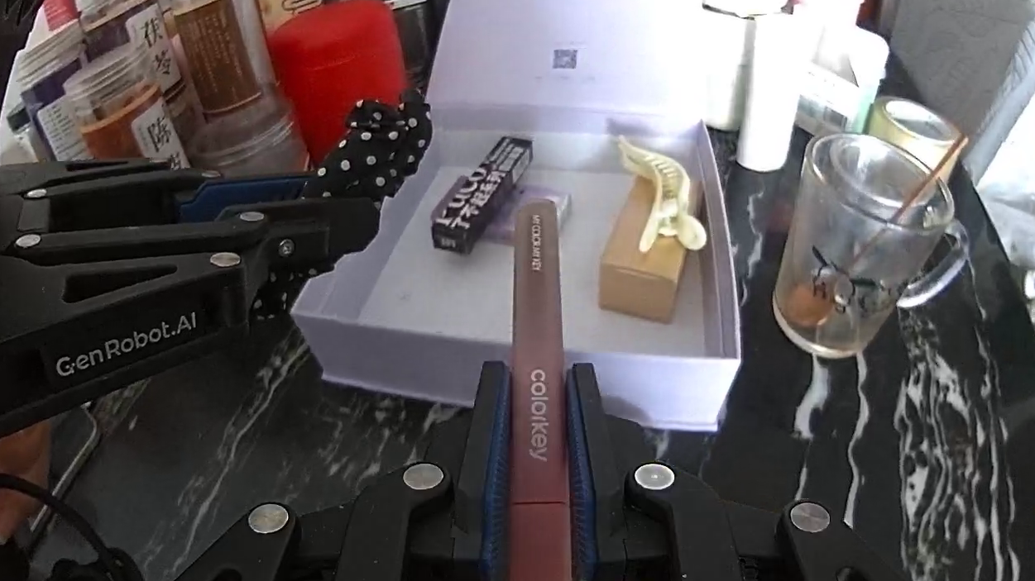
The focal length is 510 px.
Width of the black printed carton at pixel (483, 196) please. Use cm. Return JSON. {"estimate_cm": 3.9}
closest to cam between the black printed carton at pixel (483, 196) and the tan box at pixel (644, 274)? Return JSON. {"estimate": "tan box"}
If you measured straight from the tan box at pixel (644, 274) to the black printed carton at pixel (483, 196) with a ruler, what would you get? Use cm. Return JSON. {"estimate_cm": 12.4}
